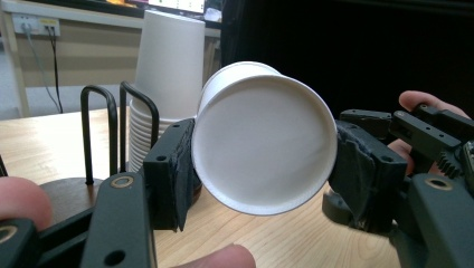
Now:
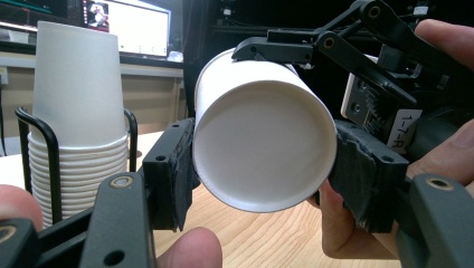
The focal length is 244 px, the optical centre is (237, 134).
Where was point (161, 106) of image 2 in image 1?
hidden
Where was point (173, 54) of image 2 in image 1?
[210, 11]
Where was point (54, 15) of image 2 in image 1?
out of view
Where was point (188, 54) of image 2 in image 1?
[227, 14]
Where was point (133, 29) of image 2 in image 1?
out of view
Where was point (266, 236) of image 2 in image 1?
[306, 203]
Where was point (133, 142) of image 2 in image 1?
hidden
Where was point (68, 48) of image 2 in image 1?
[170, 36]
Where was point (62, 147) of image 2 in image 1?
[159, 118]
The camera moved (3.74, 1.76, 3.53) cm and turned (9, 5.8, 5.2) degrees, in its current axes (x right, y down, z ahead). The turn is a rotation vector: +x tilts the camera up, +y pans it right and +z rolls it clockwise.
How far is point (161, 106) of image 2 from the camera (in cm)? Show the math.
Same point in image 1: hidden, so can't triangulate
Depth by eye ≈ 192.8 cm
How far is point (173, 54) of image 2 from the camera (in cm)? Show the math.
Same point in image 1: (210, 11)
Lens distortion: small
Corrected for the turn = (210, 11) rotated by (-9, -5.8, -5.2) degrees = (178, 58)
Shift in x = 178 - 173 = 5 px, too small to triangulate
Depth by eye ≈ 204.4 cm
